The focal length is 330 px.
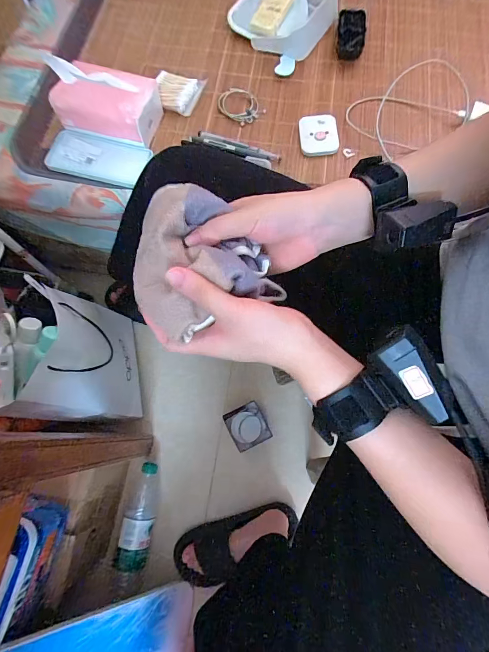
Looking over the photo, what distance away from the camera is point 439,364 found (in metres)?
0.314

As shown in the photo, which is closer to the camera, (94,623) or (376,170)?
(376,170)

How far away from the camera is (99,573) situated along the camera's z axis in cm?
61.2

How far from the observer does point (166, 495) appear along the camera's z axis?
715 millimetres

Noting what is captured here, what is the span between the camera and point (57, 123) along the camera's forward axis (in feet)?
1.801

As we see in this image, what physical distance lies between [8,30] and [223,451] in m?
0.953

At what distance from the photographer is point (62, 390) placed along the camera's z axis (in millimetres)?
565

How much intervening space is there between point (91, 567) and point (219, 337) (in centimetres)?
62.5

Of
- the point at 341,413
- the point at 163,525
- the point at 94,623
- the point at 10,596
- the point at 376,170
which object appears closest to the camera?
the point at 341,413

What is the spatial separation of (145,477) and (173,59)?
2.785ft

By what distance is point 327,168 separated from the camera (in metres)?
0.564

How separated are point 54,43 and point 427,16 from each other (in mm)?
751

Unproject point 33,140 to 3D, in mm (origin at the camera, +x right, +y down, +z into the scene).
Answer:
(-355, -312, 555)

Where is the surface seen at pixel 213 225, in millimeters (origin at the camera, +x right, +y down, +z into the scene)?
(-25, -81, 265)

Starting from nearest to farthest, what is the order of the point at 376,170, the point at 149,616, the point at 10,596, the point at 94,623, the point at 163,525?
1. the point at 376,170
2. the point at 10,596
3. the point at 94,623
4. the point at 149,616
5. the point at 163,525

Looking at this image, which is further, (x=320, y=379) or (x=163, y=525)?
(x=163, y=525)

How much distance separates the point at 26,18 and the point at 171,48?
29.8cm

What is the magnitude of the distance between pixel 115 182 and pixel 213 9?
0.454m

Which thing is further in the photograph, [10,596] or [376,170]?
[10,596]

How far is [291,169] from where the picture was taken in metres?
0.560

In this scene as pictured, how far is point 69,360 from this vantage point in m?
0.551

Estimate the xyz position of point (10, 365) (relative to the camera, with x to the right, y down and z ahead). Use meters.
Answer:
(-0.390, 0.066, 0.549)

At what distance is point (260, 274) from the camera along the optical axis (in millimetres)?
282
